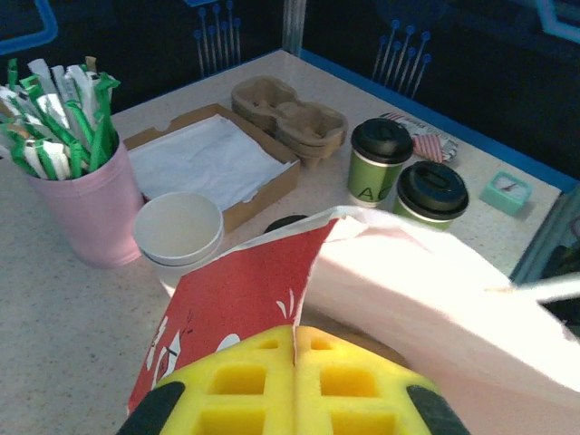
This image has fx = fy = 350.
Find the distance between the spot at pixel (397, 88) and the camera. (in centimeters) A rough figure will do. Around 82 centimeters
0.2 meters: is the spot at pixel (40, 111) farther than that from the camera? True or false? True
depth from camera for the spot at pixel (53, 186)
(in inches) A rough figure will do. Around 14 inches
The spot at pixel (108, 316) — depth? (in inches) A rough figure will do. Around 16 inches
